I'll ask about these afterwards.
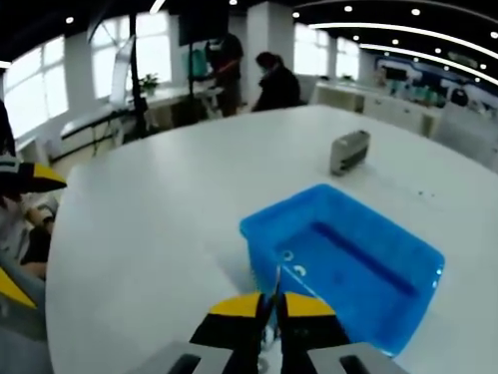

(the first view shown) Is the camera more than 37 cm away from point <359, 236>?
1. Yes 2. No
2
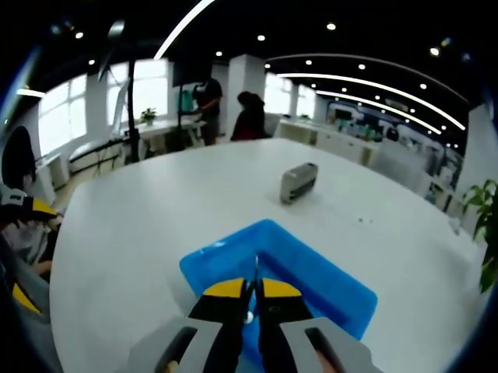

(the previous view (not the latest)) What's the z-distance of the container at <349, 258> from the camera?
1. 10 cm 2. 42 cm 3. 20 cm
3
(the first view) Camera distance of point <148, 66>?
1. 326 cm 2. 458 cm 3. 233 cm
1
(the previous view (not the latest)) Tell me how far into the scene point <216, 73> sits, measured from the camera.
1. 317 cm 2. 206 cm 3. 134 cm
2
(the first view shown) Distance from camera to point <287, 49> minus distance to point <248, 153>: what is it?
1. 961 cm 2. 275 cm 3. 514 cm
2
